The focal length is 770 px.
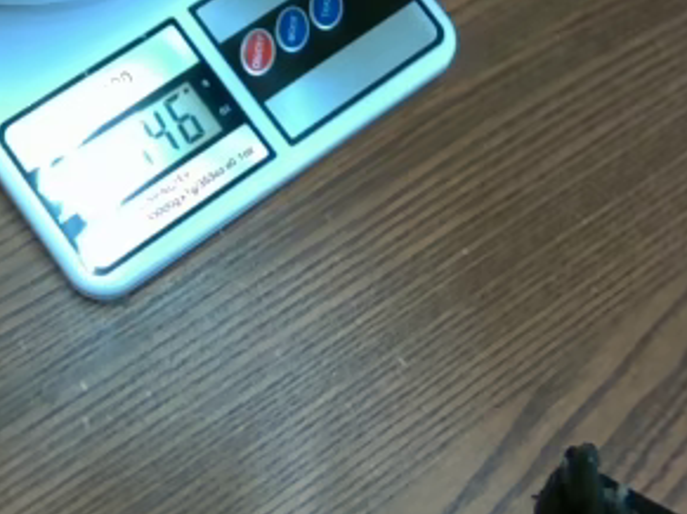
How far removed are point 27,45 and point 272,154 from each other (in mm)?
84

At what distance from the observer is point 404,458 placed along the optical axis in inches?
9.49

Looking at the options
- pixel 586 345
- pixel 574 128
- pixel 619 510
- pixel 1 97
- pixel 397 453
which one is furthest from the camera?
pixel 574 128

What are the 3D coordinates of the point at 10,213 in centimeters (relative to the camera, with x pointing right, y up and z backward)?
(-10.6, 1.4, -23.0)

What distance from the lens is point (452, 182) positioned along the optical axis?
0.27 metres

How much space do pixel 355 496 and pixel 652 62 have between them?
18.7cm

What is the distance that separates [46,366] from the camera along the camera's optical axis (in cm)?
22.1

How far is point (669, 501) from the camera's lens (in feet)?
0.84

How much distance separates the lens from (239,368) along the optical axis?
23.5 cm

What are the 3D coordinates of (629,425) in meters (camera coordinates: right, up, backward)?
(0.086, -0.052, -0.261)

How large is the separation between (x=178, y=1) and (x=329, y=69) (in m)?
0.05

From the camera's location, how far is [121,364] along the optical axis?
227 mm

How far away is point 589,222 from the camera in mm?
276

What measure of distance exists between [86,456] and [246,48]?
13.6 centimetres

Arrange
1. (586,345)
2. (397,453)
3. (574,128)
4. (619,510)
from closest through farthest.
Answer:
(619,510)
(397,453)
(586,345)
(574,128)

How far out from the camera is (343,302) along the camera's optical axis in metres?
0.25

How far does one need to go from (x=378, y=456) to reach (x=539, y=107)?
13.3 cm

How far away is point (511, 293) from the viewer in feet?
0.86

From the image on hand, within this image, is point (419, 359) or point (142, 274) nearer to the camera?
point (142, 274)

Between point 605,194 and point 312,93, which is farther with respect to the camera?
point 605,194

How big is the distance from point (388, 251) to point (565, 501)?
0.16 m

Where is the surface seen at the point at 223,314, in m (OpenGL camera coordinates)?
(-0.038, -0.018, -0.238)

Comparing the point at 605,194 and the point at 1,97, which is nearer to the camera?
the point at 1,97
